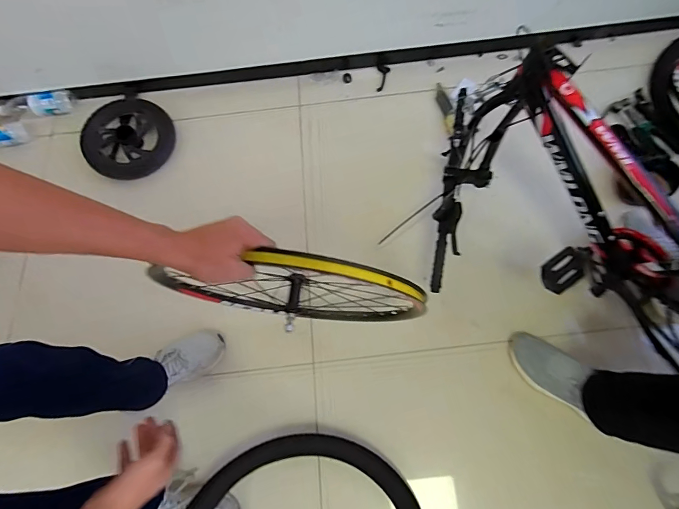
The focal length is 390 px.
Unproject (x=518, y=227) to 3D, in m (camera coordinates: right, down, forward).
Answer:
(0.496, -0.075, 1.042)

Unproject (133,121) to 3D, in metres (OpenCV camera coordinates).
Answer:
(-0.622, -0.406, 1.236)

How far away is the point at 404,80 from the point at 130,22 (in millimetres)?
795

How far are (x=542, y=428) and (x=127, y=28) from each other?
1.51m

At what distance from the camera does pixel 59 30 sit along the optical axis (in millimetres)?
1145

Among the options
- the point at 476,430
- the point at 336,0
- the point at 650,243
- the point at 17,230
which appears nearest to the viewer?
the point at 17,230

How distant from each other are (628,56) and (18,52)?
1.80 m

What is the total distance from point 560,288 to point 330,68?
95.9cm

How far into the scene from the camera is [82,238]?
39.4 centimetres

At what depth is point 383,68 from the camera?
1241 millimetres

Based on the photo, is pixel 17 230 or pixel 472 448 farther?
pixel 472 448

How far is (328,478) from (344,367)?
0.794ft

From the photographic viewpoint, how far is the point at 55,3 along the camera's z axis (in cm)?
106.9

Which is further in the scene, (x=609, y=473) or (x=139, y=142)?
(x=139, y=142)

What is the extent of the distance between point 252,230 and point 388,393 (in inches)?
25.01

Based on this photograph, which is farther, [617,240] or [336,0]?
[336,0]

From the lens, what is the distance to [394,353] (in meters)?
0.96

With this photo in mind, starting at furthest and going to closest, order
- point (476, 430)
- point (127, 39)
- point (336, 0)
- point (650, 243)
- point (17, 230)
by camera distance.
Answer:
point (127, 39) > point (336, 0) > point (476, 430) > point (650, 243) > point (17, 230)

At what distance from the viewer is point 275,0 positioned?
1048 millimetres

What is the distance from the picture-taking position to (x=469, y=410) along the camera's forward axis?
92.3 centimetres

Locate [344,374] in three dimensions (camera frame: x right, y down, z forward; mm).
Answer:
(14, 297, 963)

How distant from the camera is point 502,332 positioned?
3.040ft

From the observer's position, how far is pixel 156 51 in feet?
3.96
